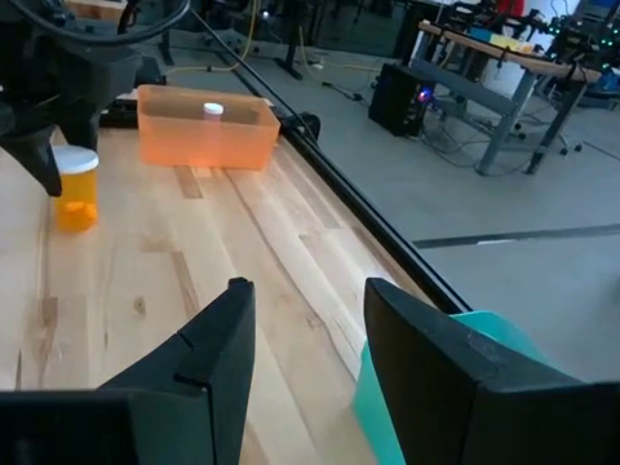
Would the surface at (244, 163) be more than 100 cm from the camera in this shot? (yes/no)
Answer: no
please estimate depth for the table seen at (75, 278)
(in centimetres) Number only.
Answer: 33.9
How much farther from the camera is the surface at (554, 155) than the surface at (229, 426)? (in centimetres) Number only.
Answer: 385.3
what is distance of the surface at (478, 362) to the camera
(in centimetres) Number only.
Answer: 6.6
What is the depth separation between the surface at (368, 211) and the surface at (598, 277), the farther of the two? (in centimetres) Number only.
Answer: 178.8
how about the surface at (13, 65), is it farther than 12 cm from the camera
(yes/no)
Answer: yes
